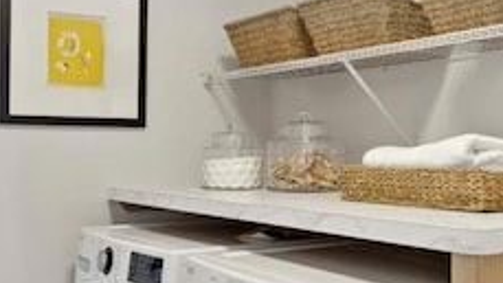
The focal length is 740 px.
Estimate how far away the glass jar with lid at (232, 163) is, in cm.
234.0
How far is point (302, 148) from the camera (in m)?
2.264
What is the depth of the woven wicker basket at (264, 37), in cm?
243.2
